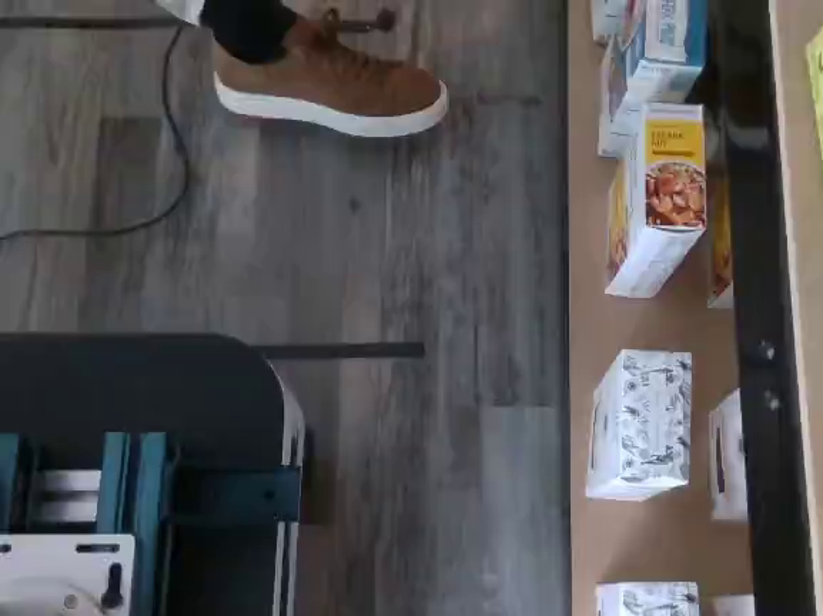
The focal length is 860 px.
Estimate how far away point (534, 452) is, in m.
1.012
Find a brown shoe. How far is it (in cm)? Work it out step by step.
Position in the image: (335, 89)
Edges: (214, 56), (447, 99)
Apparent size = √((447 - 214)² + (99 - 56)²) = 237 px
True size ≈ 28.0 cm
Depth = focal length × true size / apparent size = 860 × 28.0 / 237 = 101.6 cm
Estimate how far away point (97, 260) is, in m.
1.081
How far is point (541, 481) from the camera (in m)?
1.005
